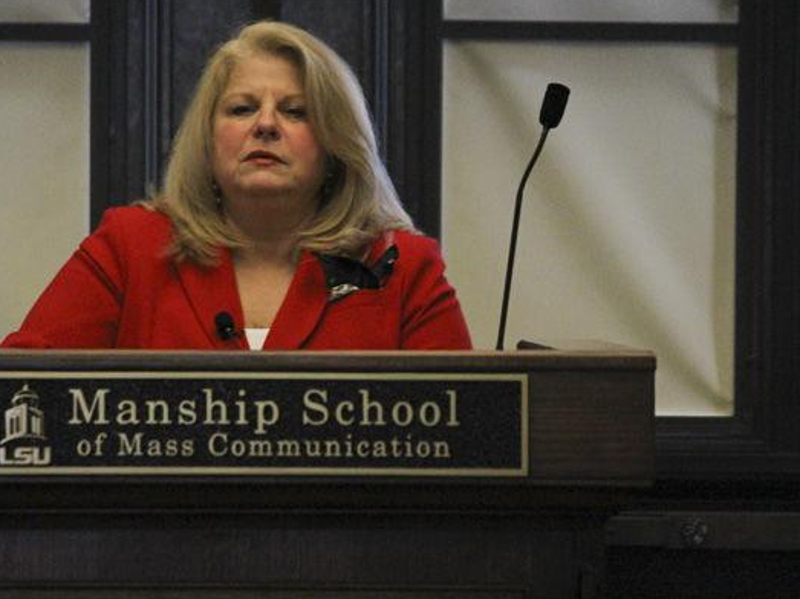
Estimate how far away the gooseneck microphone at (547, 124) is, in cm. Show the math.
Opposite edges: (564, 85), (495, 346)
True span parallel to the image plane ~ 40.4 cm
Apparent span = sqrt((564 - 495)**2 + (346 - 85)**2) = 270 px
Focal length ~ 3280 px
Distance from the camera = focal length * true span / apparent span = 3280 * 40.4 / 270 = 490.8 cm
